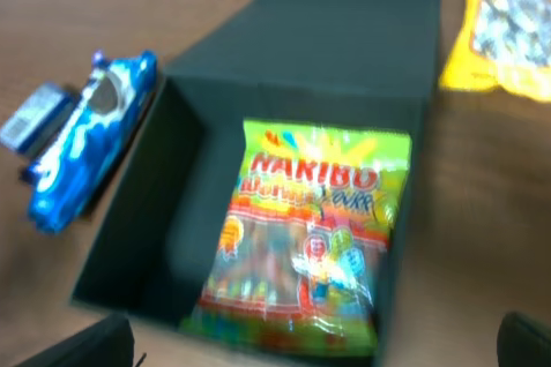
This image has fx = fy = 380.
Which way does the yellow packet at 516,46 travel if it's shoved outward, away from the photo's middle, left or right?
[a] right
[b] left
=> [a]
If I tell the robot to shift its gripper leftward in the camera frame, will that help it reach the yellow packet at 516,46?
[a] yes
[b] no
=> [b]
